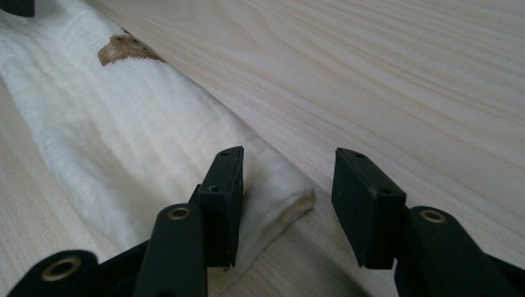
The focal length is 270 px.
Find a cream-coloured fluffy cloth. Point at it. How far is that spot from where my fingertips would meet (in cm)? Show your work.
Where the fingertips would meet: pixel (283, 164), depth: about 11.2 cm
Cream-coloured fluffy cloth: pixel (131, 130), depth: about 12.8 cm
Ahead = object depth - fingertip depth = 12.8 - 11.2 = 1.6 cm
Right of the fingertips: about -7.1 cm
Down from the fingertips: about -1.5 cm
Straight-line distance = sqrt(ahead^2 + right^2 + down^2) = sqrt(1.6^2 + (-7.1)^2 + (-1.5)^2) = 7.4 cm
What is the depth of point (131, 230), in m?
0.09
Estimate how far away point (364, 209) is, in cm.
7.0
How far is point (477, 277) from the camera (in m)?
0.05
